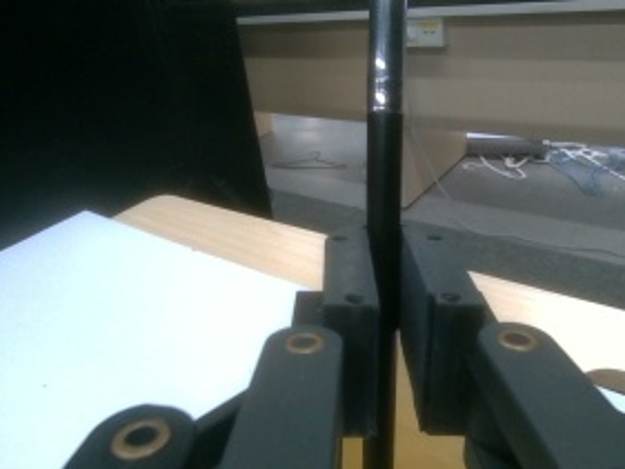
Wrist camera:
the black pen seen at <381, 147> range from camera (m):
0.10
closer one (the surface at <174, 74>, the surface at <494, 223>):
surface at <174, 74>
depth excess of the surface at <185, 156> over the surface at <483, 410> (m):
1.26
